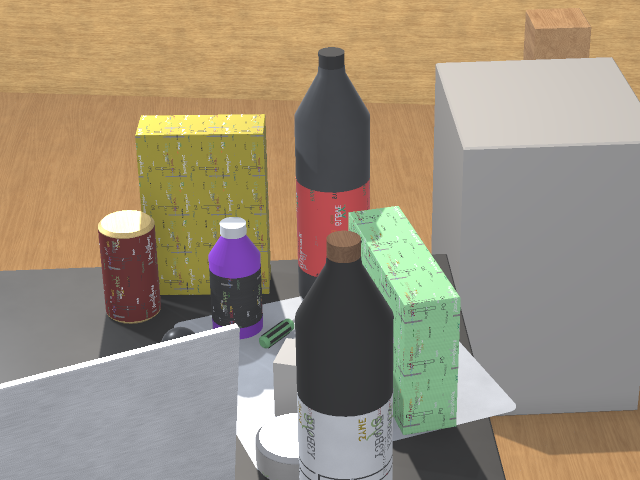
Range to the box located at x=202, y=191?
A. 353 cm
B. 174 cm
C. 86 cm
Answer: B. 174 cm
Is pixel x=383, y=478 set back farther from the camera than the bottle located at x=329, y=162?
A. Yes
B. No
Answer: B. No
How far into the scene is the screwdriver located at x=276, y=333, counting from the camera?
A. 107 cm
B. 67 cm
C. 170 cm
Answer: C. 170 cm
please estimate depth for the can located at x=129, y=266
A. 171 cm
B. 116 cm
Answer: A. 171 cm
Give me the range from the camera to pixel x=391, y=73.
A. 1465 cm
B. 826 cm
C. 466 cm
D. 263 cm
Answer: C. 466 cm
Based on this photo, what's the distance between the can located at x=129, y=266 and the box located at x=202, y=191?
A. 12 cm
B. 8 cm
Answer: A. 12 cm
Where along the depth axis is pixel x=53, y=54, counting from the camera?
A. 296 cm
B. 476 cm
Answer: B. 476 cm
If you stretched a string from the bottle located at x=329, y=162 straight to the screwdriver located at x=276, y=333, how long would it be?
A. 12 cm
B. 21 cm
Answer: B. 21 cm
